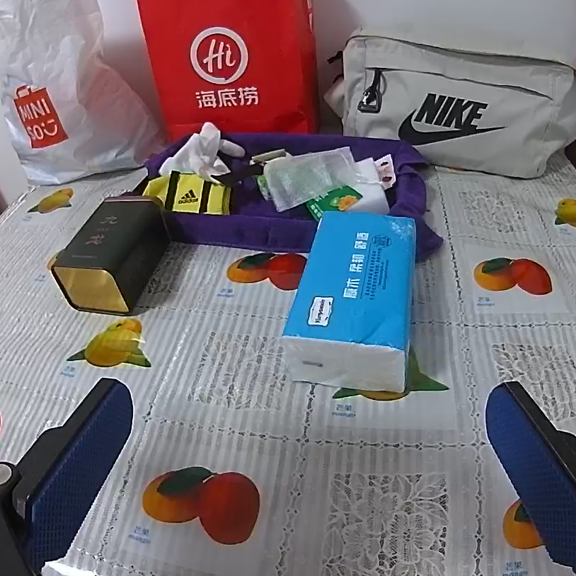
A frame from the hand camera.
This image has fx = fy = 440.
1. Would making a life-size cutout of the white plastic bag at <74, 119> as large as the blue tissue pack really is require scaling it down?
yes
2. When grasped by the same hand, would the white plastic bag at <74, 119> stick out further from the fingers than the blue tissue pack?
yes
